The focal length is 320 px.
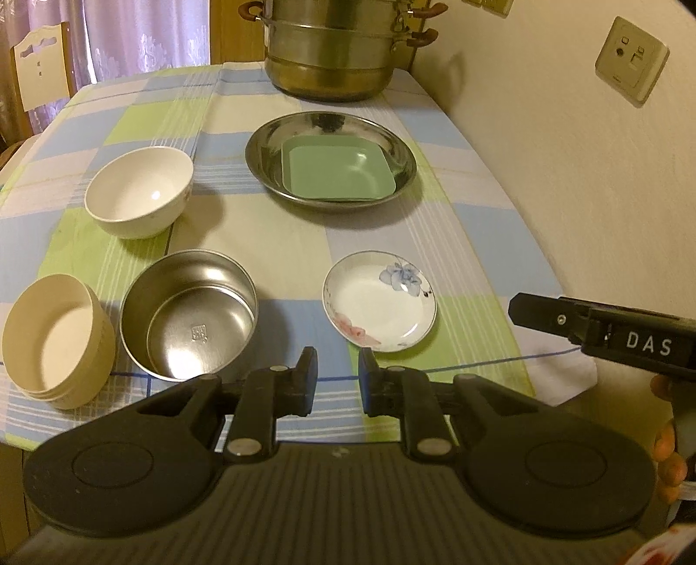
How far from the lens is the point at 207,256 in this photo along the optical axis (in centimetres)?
25.6

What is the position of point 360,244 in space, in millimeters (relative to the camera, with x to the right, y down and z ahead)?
(21, -33, 344)

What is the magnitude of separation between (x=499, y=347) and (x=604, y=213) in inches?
8.20

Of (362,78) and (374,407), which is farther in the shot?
(362,78)

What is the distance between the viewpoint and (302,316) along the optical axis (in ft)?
0.936

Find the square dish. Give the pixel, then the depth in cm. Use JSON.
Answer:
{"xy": [338, 172], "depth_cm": 40.6}

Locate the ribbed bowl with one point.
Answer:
[57, 341]

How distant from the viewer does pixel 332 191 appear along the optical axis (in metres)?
0.383

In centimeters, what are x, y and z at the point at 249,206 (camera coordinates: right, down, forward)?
(-10.4, -7.9, 35.4)

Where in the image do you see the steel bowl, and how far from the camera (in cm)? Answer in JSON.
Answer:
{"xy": [189, 315], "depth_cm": 26.5}

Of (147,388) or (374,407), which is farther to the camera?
(147,388)

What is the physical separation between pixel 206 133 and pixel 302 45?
0.704 ft

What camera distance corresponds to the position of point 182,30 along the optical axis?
1.087 meters

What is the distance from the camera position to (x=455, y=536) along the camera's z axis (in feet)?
0.117

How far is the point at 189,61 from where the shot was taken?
1.236m

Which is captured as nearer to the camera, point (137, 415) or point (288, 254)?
point (137, 415)

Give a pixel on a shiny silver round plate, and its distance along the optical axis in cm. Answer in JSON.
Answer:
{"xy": [261, 150], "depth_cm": 38.0}

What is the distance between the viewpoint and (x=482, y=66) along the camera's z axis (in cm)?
45.6

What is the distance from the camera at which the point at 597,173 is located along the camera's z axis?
0.926 ft

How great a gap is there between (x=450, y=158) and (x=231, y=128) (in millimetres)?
350

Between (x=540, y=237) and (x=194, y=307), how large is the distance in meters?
0.441
